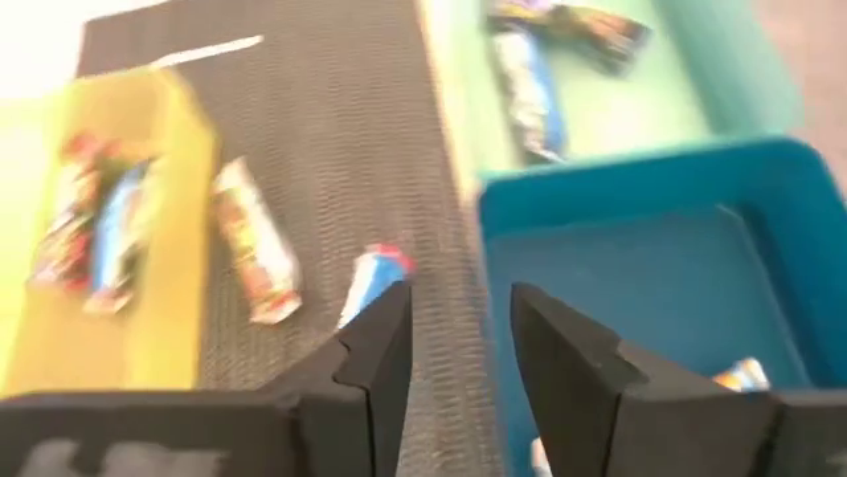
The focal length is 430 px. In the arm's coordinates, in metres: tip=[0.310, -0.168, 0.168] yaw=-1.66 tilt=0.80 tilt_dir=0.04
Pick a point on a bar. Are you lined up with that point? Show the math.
Bar: pixel (744, 378)
Spot straight below the gripper: (476, 381)
Gap right in the picture ≈ 0.142 m
Gap up in the picture ≈ -0.003 m
Picture right, in the arm's axes = (cos(yaw), sin(yaw)) = (cos(-1.66), sin(-1.66)) = (-0.089, -0.996)
Picture up, in the arm's axes = (-sin(yaw), cos(yaw)) = (0.996, -0.089)
Move = gap right · picture right + gap up · picture up = 0.142 · (-0.089, -0.996) + (-0.003) · (0.996, -0.089) = (-0.016, -0.141) m
Target = tip + move = (0.310, -0.168) + (-0.016, -0.141) = (0.294, -0.309) m
Distance to move = √((-0.016)² + (-0.141)²) = 0.142 m
Lined up (within 0.02 m)? 0.142 ≥ 0.02, so no
